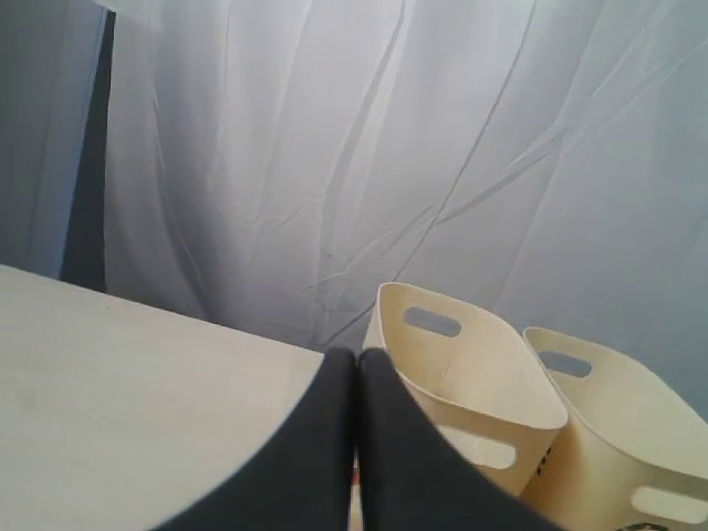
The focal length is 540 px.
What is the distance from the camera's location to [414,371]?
28.35 inches

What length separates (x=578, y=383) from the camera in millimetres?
732

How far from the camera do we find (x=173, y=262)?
985 mm

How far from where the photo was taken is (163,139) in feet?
2.888

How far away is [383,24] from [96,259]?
0.681m

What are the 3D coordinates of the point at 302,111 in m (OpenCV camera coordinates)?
(-0.073, -0.189, 0.797)

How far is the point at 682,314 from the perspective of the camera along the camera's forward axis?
88.6cm

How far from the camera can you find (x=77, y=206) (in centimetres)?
99.9

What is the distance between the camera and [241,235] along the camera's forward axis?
0.887m

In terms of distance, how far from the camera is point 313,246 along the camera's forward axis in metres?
0.868

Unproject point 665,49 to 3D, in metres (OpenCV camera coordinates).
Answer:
(0.432, -0.265, 0.761)

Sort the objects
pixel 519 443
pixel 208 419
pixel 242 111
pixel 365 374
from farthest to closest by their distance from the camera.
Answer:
pixel 242 111 → pixel 208 419 → pixel 519 443 → pixel 365 374

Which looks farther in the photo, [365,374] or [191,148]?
[191,148]

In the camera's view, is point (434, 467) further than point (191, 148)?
No

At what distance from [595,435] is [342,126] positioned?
513 millimetres

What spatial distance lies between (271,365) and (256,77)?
40.9 centimetres

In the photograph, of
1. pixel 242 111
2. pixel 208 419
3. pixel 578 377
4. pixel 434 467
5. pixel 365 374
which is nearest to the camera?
pixel 434 467

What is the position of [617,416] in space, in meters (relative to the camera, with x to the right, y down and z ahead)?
(0.341, 0.226, 0.708)

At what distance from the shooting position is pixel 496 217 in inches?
32.93

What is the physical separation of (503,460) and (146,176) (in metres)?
0.714

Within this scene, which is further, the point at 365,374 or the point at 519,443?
the point at 519,443

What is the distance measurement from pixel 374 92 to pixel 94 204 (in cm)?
56.2

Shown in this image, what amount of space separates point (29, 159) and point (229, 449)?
743 millimetres
